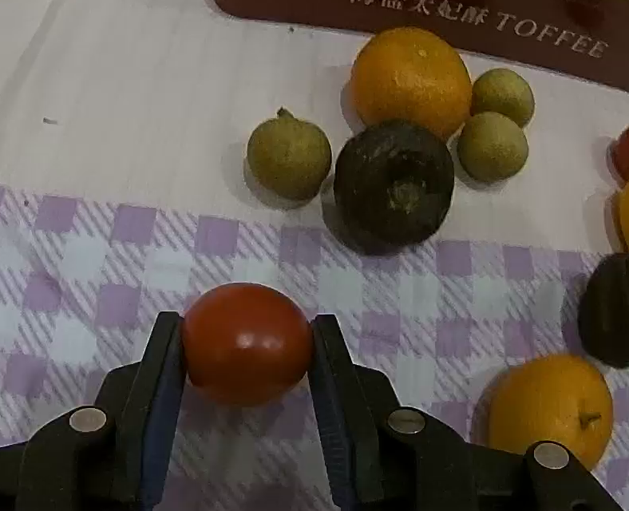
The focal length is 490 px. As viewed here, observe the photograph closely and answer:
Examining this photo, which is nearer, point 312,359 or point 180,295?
point 312,359

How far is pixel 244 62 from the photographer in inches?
6.55

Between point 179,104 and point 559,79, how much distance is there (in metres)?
0.17

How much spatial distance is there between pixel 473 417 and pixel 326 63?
0.431 ft

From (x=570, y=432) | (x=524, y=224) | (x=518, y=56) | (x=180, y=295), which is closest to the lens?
(x=570, y=432)

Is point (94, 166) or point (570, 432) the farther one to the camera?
point (94, 166)

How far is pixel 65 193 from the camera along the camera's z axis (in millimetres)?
139

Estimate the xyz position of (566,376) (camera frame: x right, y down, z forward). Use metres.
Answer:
(0.070, 0.035, 0.121)

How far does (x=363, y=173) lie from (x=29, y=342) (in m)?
0.11

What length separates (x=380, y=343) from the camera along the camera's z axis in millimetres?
142

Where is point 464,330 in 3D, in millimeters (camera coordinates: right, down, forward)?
(47, 24, 148)

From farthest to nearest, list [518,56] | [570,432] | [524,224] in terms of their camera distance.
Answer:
[518,56] > [524,224] > [570,432]

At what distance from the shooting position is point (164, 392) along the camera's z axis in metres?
0.09

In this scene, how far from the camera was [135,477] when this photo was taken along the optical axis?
0.07m

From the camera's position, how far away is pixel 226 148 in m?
0.15

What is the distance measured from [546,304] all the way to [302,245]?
0.284 feet

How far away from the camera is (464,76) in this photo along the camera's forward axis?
147 mm

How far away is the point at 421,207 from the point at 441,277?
2.7 centimetres

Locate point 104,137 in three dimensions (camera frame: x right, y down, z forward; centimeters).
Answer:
(-6.9, -3.8, 14.7)

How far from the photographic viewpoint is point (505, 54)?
18.5 centimetres

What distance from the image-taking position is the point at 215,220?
0.477 feet

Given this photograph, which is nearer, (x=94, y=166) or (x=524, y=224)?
(x=94, y=166)

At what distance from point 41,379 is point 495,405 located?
0.13 meters
